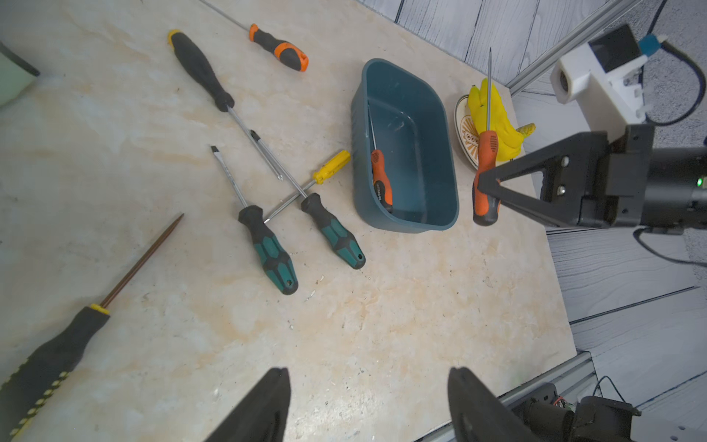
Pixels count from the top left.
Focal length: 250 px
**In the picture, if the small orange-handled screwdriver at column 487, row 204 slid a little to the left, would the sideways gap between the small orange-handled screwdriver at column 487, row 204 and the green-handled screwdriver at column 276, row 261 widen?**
no

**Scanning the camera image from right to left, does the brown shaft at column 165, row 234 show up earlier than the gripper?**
no

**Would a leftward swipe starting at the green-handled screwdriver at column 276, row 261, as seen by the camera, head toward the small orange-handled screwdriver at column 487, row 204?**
no

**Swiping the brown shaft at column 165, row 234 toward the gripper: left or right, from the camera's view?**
right

